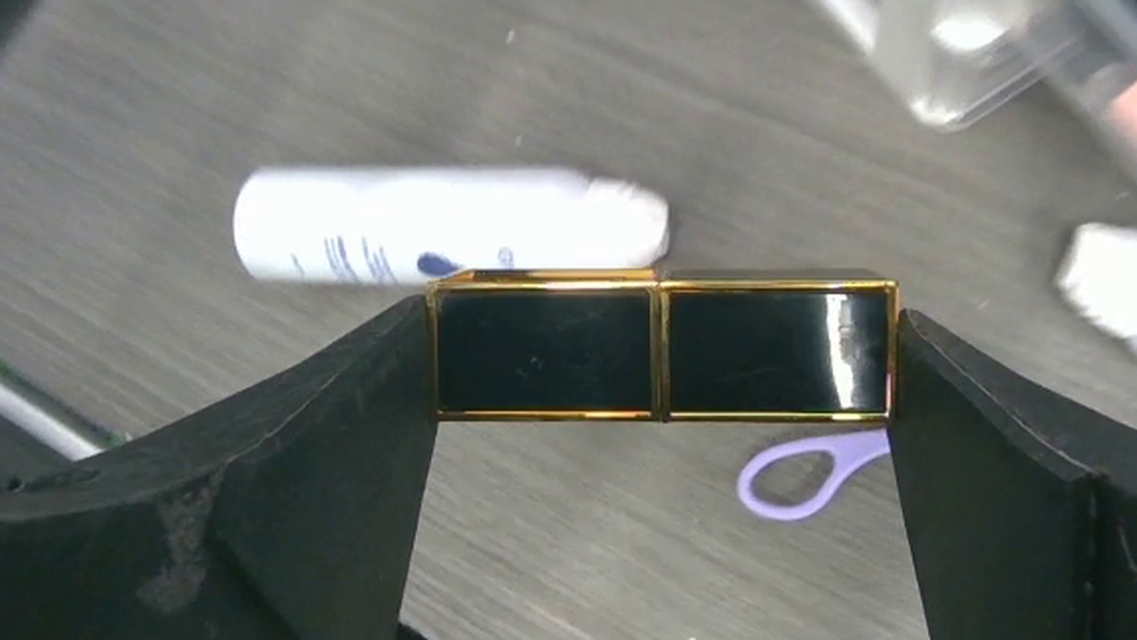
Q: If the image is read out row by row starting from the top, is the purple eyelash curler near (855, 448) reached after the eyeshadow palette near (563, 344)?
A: yes
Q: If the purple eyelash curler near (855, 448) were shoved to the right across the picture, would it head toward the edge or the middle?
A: the edge
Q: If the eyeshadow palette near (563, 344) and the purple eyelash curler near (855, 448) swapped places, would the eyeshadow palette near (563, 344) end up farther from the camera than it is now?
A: yes
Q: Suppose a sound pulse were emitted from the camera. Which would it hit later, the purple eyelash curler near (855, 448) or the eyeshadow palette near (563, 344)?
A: the purple eyelash curler
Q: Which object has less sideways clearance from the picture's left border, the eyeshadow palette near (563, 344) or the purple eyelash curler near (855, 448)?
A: the eyeshadow palette
